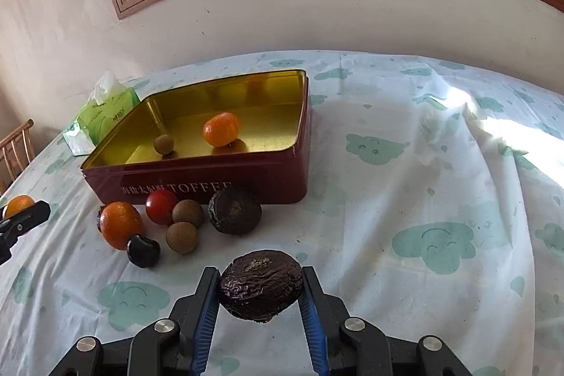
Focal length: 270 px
Input: Pick the bigger one in real life: the small dark round fruit at (234,210) or the small brown fruit at (181,235).
Output: small dark round fruit
Input: Is the width of the dark wrinkled fruit at (261,282) shorter than 6.9 cm? Reply YES or NO.
Output: YES
Input: In this wrist photo, which way must the small brown fruit at (181,235) be shifted sideways to sit at the horizontal centre?
Output: right
Input: The small dark round fruit at (234,210) remains still. In the picture, must the dark wrinkled fruit at (261,282) travel down or up to get to it?
Output: up
